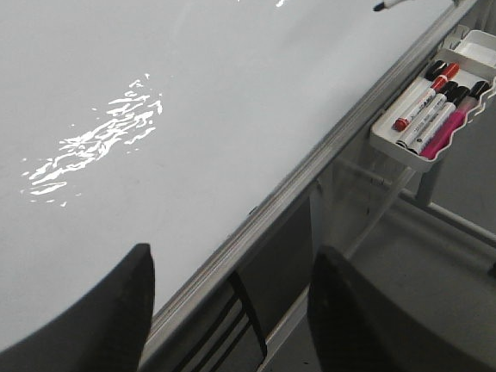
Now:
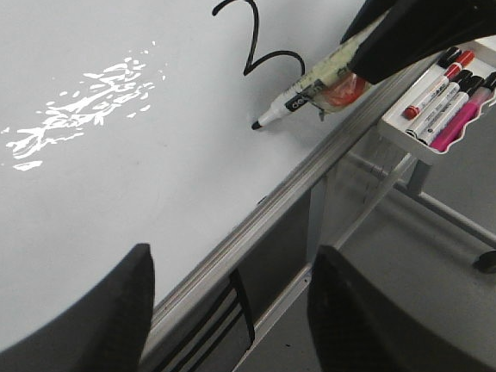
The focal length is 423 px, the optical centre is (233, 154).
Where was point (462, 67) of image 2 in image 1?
[448, 79]
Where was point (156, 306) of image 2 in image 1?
[159, 309]
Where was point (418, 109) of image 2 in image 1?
[407, 121]
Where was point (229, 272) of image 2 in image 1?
[225, 277]
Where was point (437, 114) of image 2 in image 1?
[426, 124]
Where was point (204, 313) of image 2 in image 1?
[211, 323]
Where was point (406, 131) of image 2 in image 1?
[397, 142]
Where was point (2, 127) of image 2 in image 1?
[21, 158]
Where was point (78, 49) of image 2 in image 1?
[83, 87]
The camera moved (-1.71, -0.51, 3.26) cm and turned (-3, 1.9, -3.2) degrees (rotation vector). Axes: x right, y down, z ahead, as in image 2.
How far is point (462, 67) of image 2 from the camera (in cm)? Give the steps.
Match in image 1: (448, 79)
Lens distortion: small
Corrected for the turn = (448, 79) rotated by (3, -1.9, 3.2) degrees = (437, 69)
Shift in x = 437 - 462 = -25 px
Pixels from centre = 437 - 233 = 204 px
Depth = (focal length * move right - pixels from centre * move ahead) / shift = (423 * (-1.71) - 204 * 3.26) / (-25) = (-723.33 - 665.04) / (-25) = -1388.37 / (-25) = 55.5 cm
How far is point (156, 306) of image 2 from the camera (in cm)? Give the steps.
Match in image 1: (159, 309)
Lens distortion: small
Corrected for the turn = (159, 309) rotated by (3, -1.9, 3.2) degrees = (138, 281)
Shift in y = 281 - 306 = -25 px
Pixels from centre = 281 - 154 = 127 px
Depth = (focal length * move down - pixels from centre * move ahead) / shift = (423 * (-0.51) - 127 * 3.26) / (-25) = (-215.73 - 414.02) / (-25) = -629.75 / (-25) = 25.2 cm
